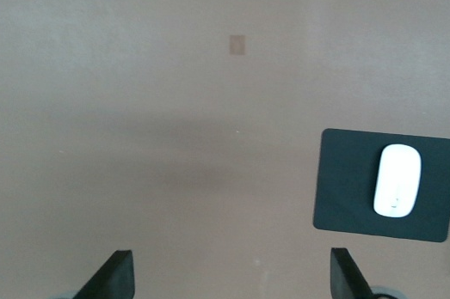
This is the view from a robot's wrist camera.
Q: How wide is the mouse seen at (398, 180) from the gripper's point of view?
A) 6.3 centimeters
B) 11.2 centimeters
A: A
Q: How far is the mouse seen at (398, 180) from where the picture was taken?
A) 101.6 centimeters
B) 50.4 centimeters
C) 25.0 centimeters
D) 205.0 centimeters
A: B
